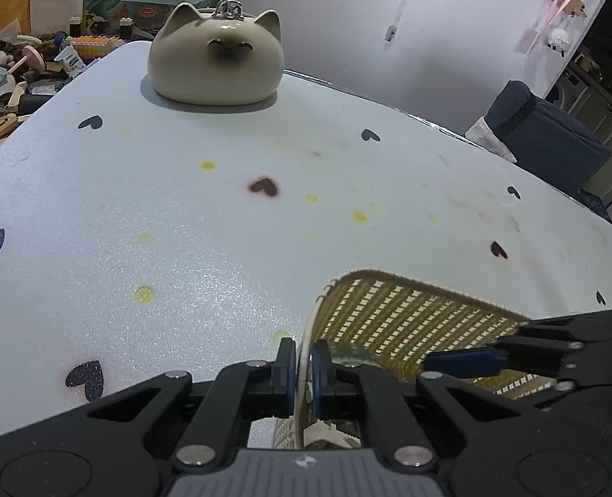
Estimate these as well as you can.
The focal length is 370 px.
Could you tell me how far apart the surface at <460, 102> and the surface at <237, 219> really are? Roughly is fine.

45 inches.

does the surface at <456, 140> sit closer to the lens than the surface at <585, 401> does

No.

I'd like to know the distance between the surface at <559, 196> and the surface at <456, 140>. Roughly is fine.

10 inches.

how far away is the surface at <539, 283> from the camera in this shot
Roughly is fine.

16 inches.

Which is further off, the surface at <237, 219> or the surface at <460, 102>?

The surface at <460, 102>.

